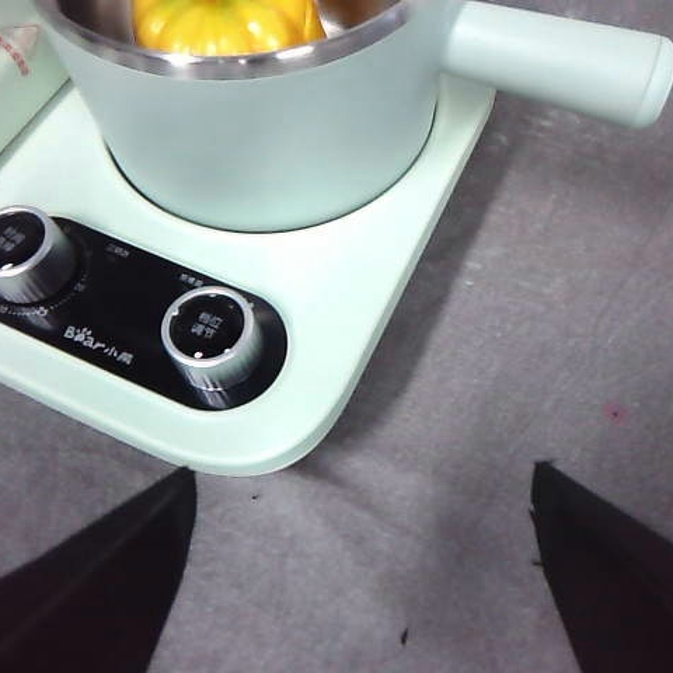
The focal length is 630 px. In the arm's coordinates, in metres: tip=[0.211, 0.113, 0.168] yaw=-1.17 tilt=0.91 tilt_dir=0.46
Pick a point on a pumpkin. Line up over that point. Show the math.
Pumpkin: at (229, 24)
Going straight down, the gripper lands at: (390, 602)
Error right in the picture ≈ -0.056 m
Error up in the picture ≈ 0.195 m
Picture right, in the arm's axes = (cos(yaw), sin(yaw)) = (cos(-1.17), sin(-1.17)) = (0.390, -0.921)
Picture up, in the arm's axes = (-sin(yaw), cos(yaw)) = (0.921, 0.390)
Move = error right × picture right + error up × picture up = -0.056 × (0.390, -0.921) + 0.195 × (0.921, 0.390) = (0.158, 0.128) m
New position = tip + move = (0.211, 0.113) + (0.158, 0.128) = (0.369, 0.241) m
Length of the move = √(0.158² + 0.128²) = 0.203 m
Lined up already (within 0.02 m)? 0.203 ≥ 0.02, so no
